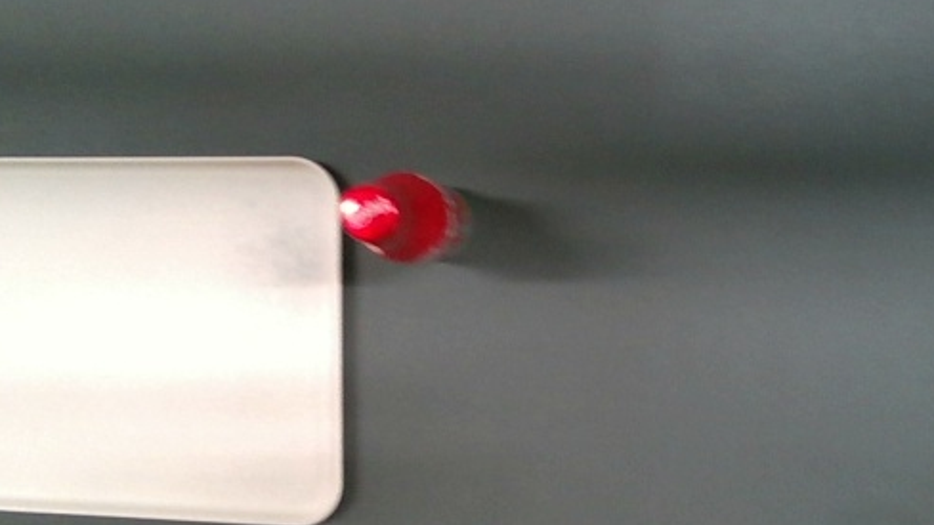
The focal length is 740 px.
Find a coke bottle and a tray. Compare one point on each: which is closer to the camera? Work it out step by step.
Coke bottle: at (400, 216), depth ≈ 34.8 cm
Tray: at (100, 338), depth ≈ 54.8 cm
Compare the depths: 34.8 < 54.8
Closer to the camera: coke bottle
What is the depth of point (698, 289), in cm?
50.5
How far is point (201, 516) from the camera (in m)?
0.551
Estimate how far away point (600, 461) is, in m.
0.521
